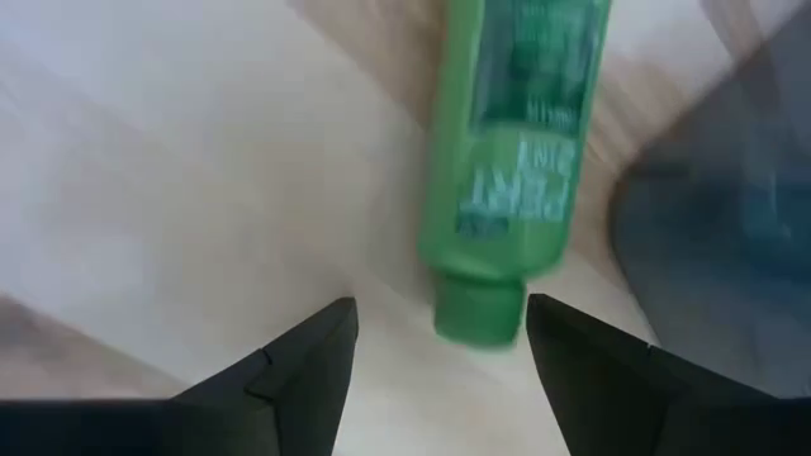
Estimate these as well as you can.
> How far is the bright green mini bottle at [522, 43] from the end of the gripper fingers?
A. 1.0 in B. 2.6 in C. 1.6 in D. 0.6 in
B.
